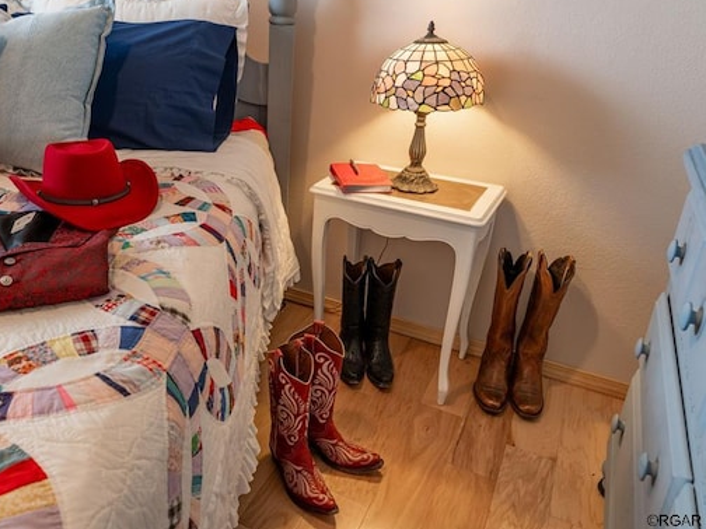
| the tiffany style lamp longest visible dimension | 0.42 m |
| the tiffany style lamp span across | 0.27 m |
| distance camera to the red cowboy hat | 1.56 m |
